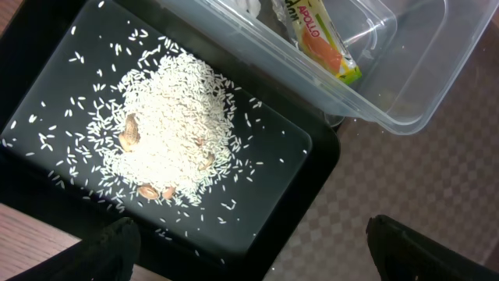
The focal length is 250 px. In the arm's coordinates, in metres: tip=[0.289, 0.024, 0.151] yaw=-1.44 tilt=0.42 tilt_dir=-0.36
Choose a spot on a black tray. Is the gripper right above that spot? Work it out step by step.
Black tray: pixel (37, 39)
Where the gripper would land: (217, 161)
Offset right in the image: about -0.146 m
Offset up in the image: about 0.105 m
Image right, in the arm's axes = (cos(yaw), sin(yaw)) = (cos(-1.44), sin(-1.44)) = (0.130, -0.991)
Image up, in the arm's axes = (-sin(yaw), cos(yaw)) = (0.991, 0.130)
Move = offset right * image right + offset up * image up = -0.146 * (0.130, -0.991) + 0.105 * (0.991, 0.130) = (0.085, 0.158) m
Target = tip + move = (0.289, 0.024) + (0.085, 0.158) = (0.374, 0.182) m
Distance to move = sqrt(0.085^2 + 0.158^2) = 0.179 m
Lined up (within 0.02 m)? 0.179 >= 0.02, so no
